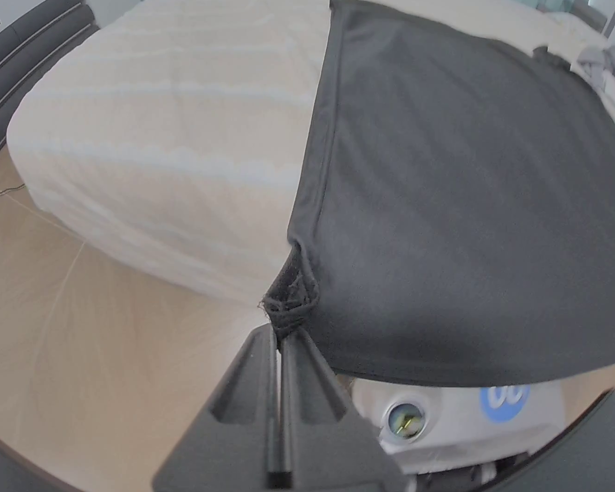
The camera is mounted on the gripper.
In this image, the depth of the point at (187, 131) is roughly 15.6 cm.
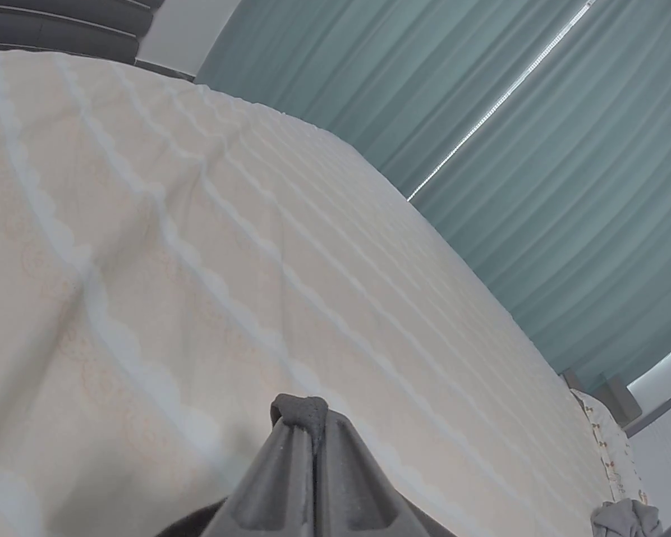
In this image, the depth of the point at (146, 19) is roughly 109.6 cm.
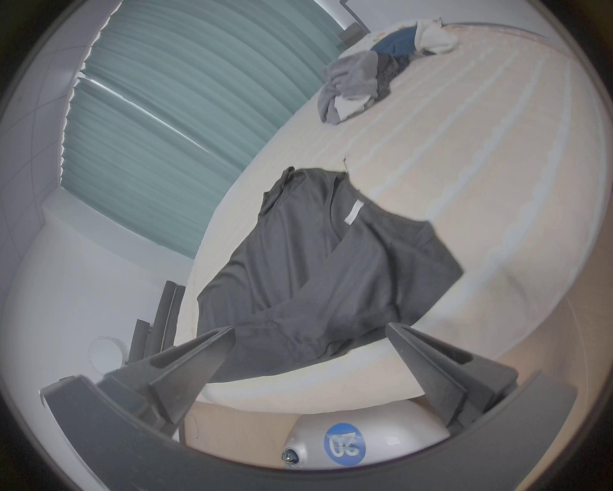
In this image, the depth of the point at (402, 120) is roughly 22.3 cm.
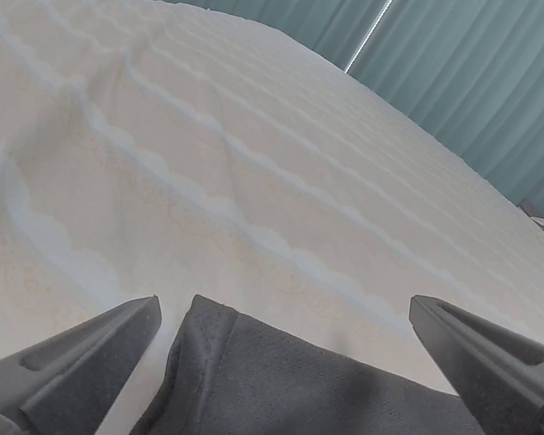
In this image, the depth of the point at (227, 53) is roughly 37.1 cm.
